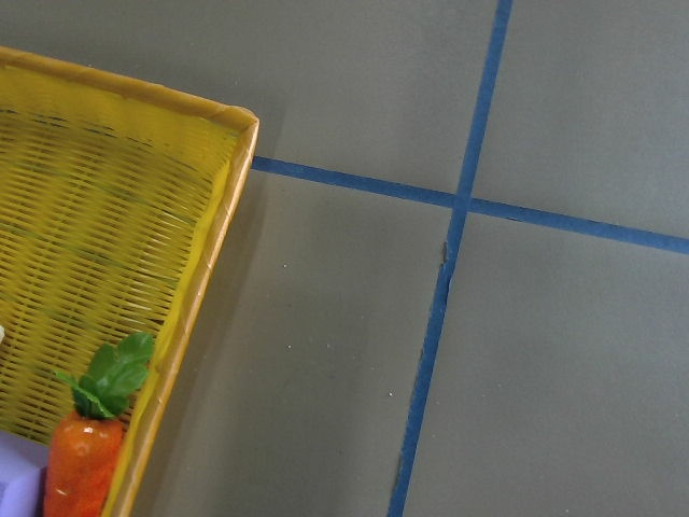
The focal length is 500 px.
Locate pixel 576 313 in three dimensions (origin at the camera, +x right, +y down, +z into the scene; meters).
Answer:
(0.157, 0.039, 0.338)

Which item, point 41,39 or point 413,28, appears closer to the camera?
point 413,28

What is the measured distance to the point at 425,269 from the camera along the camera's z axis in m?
0.349

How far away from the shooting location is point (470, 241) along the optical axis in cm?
34.8

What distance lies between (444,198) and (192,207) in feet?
0.592

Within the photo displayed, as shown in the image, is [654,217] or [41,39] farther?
[41,39]

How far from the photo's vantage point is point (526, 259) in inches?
13.52

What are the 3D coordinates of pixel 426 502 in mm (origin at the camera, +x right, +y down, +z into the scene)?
(55, 166, 336)

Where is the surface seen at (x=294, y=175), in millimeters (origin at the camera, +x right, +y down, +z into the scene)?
(-37, -59, 362)

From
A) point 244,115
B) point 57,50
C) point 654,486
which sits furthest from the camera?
point 57,50

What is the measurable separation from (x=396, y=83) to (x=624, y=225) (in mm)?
187

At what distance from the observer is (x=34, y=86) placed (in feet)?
1.094

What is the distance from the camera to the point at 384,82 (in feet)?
1.189

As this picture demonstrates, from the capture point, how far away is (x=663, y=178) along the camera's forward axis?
34.0cm

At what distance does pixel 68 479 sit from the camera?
31.3 cm

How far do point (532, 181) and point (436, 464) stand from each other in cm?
20.6

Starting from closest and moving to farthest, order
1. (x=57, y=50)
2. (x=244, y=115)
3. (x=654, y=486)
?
(x=244, y=115) < (x=654, y=486) < (x=57, y=50)

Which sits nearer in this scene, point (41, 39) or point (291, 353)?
point (291, 353)

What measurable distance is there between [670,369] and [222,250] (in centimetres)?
31.7

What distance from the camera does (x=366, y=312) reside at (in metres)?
0.350

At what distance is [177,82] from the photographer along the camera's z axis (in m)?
0.376

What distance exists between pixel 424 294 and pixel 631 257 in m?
0.142
